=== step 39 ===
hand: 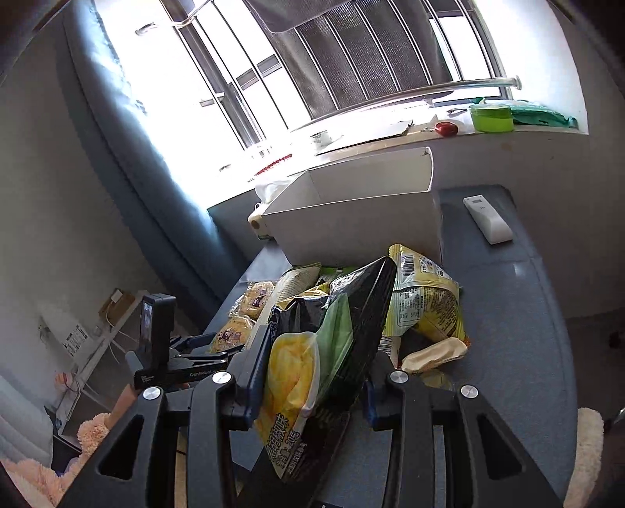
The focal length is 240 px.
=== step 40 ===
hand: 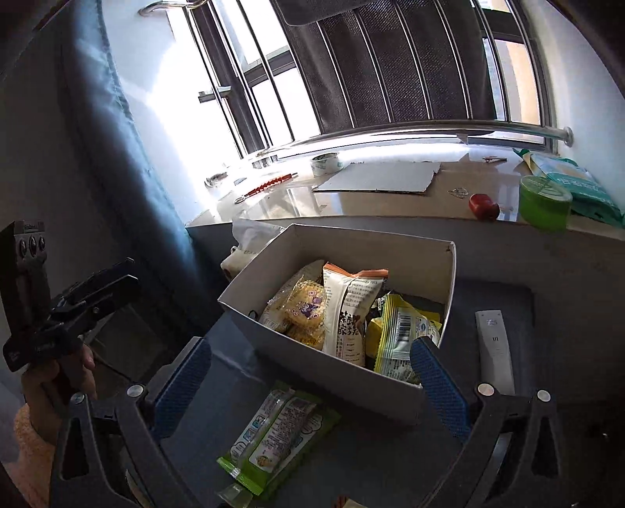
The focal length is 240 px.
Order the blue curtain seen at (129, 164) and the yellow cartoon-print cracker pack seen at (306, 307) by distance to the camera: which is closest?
The yellow cartoon-print cracker pack.

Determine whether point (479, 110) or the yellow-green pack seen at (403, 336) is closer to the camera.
The yellow-green pack seen at (403, 336).

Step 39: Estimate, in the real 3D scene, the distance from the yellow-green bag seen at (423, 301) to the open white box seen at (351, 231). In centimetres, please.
16.1 cm.

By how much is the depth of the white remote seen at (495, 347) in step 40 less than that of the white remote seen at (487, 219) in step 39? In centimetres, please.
5.8 cm.

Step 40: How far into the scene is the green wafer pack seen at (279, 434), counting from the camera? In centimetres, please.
23.1 cm.

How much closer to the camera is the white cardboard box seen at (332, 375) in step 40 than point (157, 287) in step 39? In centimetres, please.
71.4 cm.

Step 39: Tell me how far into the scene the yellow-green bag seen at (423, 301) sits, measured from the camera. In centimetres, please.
20.3 cm.

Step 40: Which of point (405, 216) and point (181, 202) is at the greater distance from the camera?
Point (181, 202).

